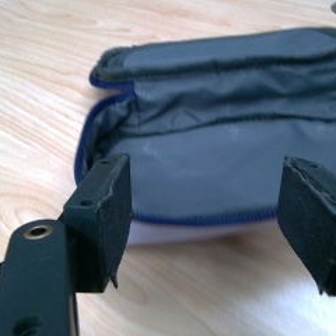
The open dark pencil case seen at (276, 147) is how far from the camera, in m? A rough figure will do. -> roughly 0.21 meters
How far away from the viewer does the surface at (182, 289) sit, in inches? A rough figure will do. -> roughly 6 inches
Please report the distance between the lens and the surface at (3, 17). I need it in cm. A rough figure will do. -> roughly 38 centimeters
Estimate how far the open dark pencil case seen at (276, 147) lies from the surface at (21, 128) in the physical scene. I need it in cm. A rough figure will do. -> roughly 20 centimeters
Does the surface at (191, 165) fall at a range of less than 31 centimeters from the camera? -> yes
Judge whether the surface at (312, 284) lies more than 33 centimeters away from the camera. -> no
